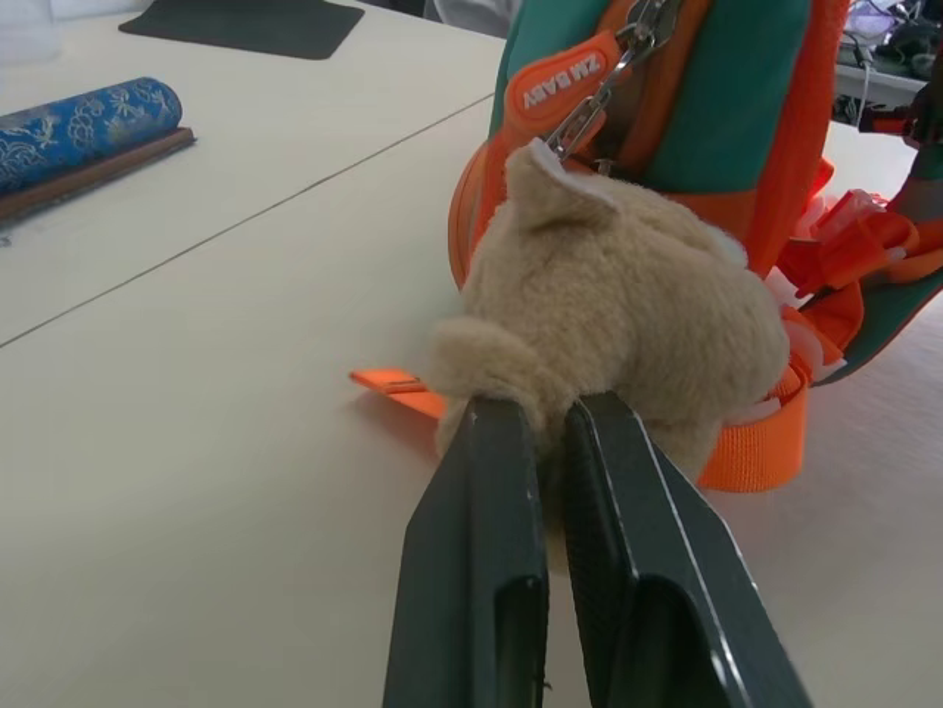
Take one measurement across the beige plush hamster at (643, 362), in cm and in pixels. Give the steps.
Real size: about 5.5 cm
Edge pixels: (464, 286), (749, 407)
Size in pixels = sqrt((749 - 464)^2 + (407 - 286)^2) = 310 px
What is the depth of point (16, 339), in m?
0.22
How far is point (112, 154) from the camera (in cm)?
32.7
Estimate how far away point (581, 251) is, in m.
0.10
